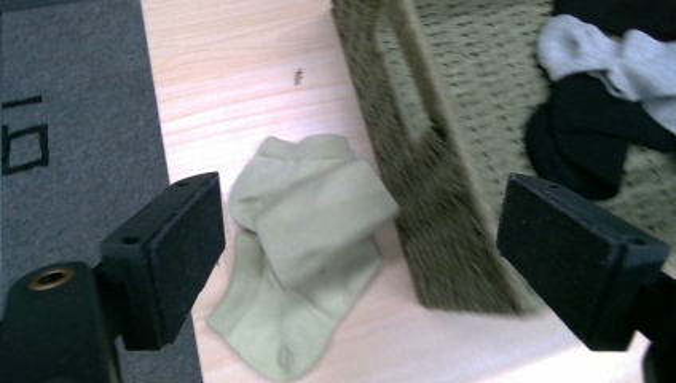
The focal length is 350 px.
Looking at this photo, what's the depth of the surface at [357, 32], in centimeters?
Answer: 23.9 cm
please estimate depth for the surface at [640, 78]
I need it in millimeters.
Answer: 262 mm
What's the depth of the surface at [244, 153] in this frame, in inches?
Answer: 10.2 in
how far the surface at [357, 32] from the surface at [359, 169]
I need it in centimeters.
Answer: 10.1 cm
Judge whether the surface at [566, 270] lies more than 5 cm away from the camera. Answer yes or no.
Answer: yes
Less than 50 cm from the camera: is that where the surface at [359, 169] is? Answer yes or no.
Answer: yes
